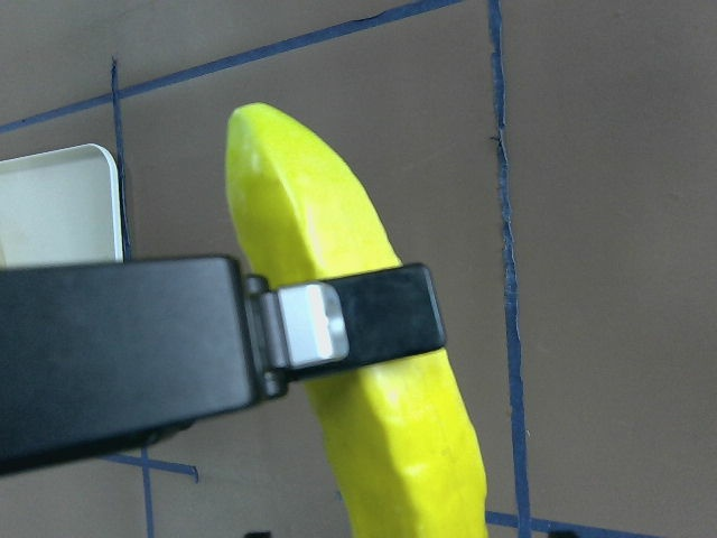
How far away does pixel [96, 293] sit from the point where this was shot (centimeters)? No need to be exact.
9
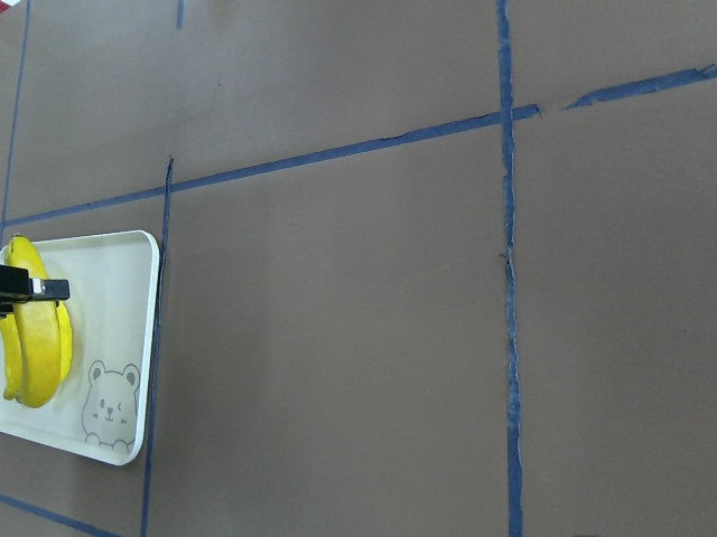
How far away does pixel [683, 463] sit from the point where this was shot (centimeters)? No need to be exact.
31
